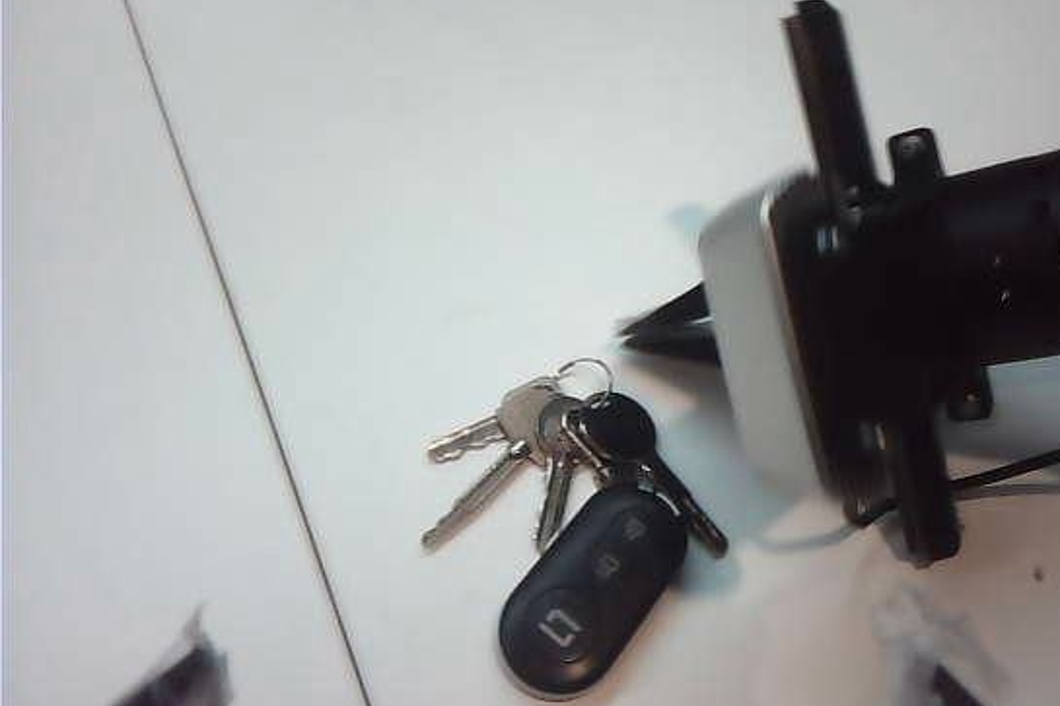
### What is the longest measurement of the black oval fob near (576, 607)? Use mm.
67 millimetres.

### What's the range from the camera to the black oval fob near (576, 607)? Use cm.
The depth is 25.1 centimetres.

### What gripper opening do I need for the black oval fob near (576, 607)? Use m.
Around 0.035 metres across.

